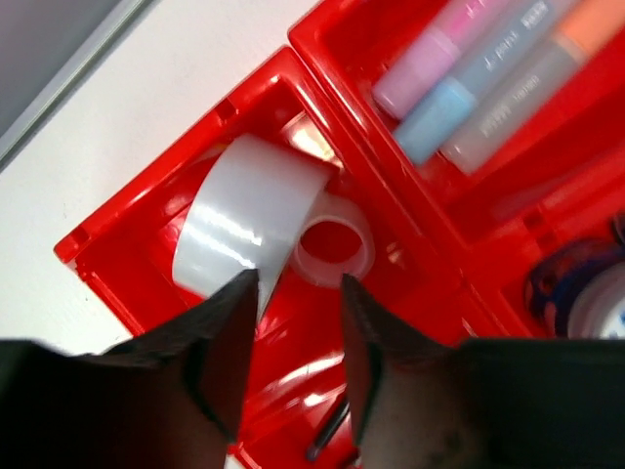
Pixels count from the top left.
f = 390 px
the small roll near (332, 244) range from camera: 23.6 centimeters.
the big roll near (244, 220)-to-point (90, 350) depth gap: 12.3 centimeters.
Distance (the small roll near (332, 244), the big roll near (244, 220)): 9.1 centimeters.
lens-to-point (437, 46) distance: 19.1 centimeters.
point (251, 318)–point (234, 405) distance: 3.1 centimeters.
point (234, 405) depth value: 10.7 centimeters.
distance camera to point (251, 318): 13.1 centimeters.
point (228, 189) distance from point (575, 145): 15.7 centimeters.
